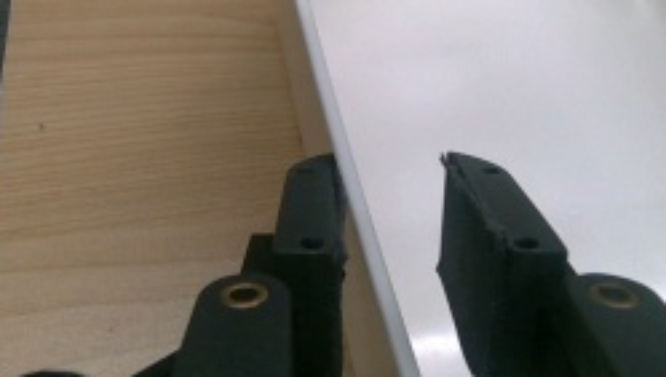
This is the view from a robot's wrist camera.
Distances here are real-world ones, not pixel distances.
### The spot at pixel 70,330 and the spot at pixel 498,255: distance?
14.2 cm

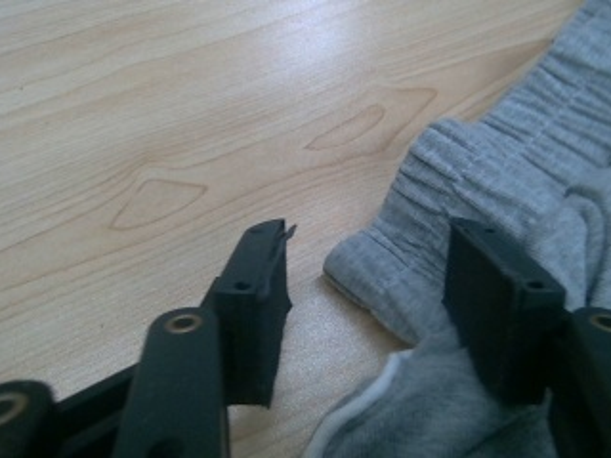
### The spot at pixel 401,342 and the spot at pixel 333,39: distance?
13.3 cm

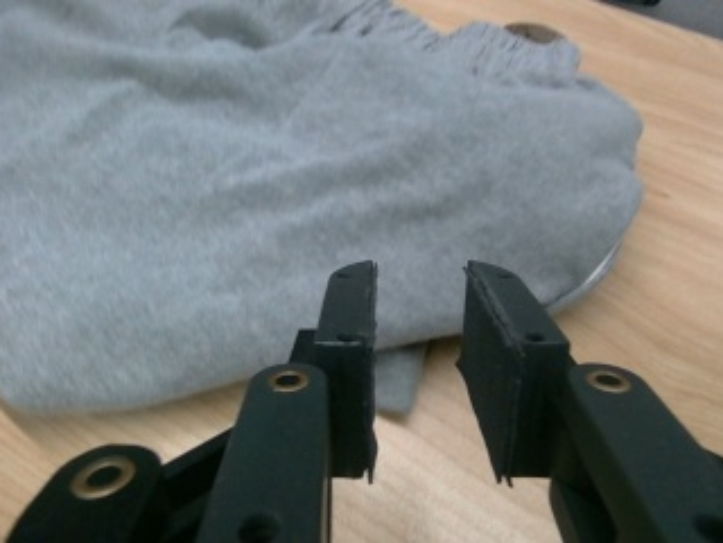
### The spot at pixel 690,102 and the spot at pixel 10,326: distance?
36.5 cm

